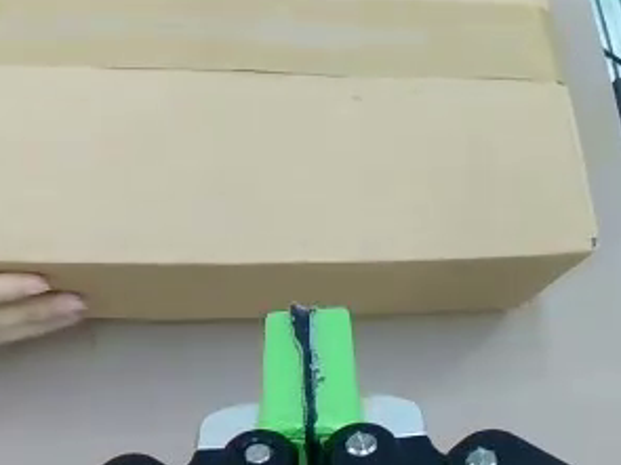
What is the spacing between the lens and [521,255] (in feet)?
1.156

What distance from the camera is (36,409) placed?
406 mm

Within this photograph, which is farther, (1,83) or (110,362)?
(110,362)

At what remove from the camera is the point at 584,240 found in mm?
356

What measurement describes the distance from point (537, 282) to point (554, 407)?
8.6 cm

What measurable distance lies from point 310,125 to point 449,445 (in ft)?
0.650

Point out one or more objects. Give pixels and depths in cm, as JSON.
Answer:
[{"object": "box", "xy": [217, 81], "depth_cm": 37.1}]

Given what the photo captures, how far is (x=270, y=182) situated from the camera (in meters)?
0.354

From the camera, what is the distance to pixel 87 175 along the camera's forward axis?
0.346 meters

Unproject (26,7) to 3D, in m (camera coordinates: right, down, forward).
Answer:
(-0.152, -0.119, 0.375)

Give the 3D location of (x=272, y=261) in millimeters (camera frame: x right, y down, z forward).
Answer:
(-17, 13, 342)

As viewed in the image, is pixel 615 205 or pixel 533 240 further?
pixel 615 205

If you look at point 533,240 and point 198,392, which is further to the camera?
point 198,392

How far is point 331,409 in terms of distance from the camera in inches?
4.82

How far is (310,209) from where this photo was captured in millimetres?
351

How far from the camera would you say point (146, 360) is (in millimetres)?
422

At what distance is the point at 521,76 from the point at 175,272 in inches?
7.96

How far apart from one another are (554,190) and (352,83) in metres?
0.114
